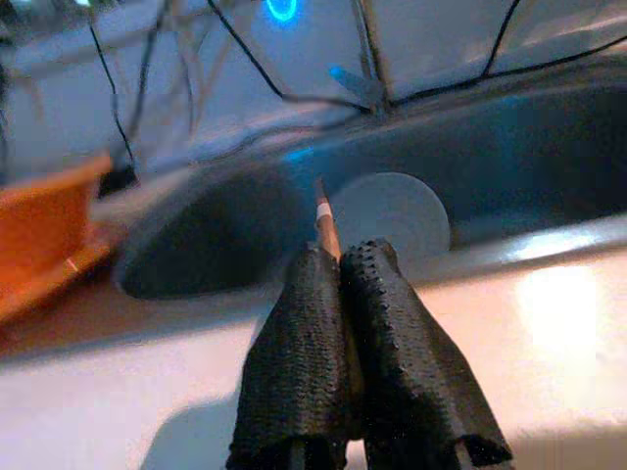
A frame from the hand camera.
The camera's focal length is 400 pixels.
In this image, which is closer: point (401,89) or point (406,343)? Point (406,343).
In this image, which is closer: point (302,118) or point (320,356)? Point (320,356).
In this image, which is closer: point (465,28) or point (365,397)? Point (365,397).
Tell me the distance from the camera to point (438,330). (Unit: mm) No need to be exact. Approximately 67 millimeters.
